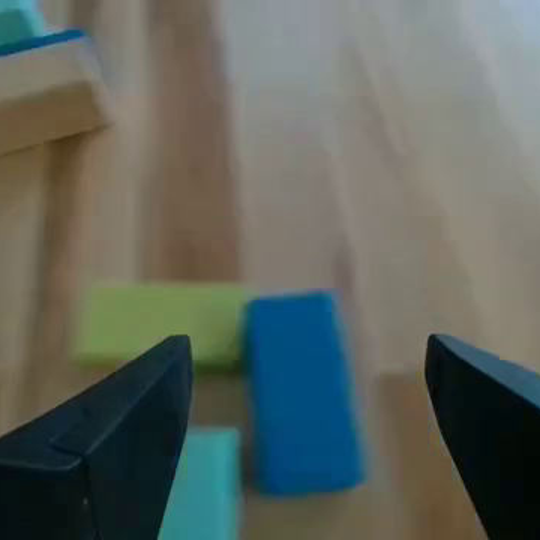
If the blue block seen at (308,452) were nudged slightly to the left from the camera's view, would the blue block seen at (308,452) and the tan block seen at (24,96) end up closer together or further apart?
closer together
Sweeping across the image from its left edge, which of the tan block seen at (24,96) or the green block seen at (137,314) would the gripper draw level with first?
the tan block
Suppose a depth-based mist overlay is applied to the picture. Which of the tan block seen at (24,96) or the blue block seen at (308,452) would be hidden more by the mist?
the tan block
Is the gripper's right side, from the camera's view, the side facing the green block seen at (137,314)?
no
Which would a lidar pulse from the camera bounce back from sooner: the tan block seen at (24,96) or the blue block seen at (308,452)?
the blue block
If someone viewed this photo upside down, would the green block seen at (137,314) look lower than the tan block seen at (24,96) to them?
no
